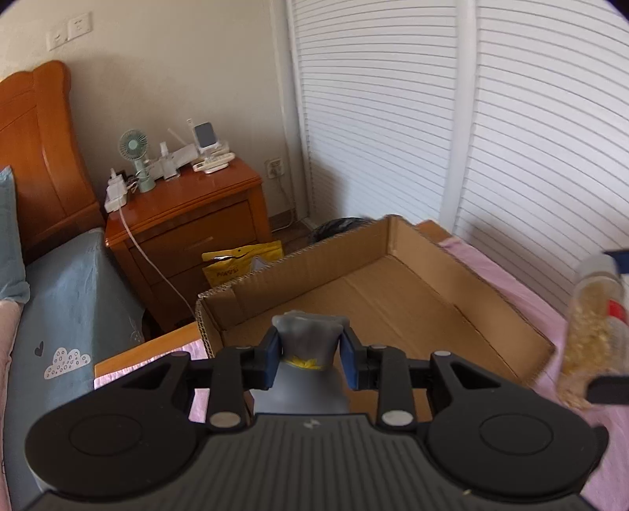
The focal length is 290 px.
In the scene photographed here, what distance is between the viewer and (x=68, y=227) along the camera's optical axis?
687 millimetres

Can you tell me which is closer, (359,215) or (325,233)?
(325,233)

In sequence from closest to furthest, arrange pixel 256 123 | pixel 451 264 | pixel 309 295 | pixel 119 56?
pixel 451 264 < pixel 309 295 < pixel 119 56 < pixel 256 123

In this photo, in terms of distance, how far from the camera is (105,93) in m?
0.692

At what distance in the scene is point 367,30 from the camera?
23.26 inches

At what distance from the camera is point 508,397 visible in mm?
58

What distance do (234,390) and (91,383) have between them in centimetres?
48.9

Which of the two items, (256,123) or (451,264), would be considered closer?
(451,264)

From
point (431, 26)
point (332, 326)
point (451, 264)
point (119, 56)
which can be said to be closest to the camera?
point (332, 326)

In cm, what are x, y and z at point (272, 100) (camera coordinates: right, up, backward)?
(-15.7, 66.8, -105.6)

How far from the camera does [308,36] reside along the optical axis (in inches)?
31.88

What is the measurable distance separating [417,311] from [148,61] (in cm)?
110.3

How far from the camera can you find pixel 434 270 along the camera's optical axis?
0.314 metres

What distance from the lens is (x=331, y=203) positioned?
3.999ft

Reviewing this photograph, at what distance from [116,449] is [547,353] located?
0.286 meters

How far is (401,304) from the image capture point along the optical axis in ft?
1.044

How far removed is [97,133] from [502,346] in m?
1.199

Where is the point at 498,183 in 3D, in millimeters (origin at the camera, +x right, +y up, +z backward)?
(372, 159, -479)

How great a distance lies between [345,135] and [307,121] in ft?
0.835

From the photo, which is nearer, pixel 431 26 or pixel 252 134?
pixel 431 26

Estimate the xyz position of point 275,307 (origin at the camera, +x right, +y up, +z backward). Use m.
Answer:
(-0.041, -0.049, -0.334)

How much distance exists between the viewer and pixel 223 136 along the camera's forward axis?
1042 mm

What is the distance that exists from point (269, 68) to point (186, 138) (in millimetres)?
427
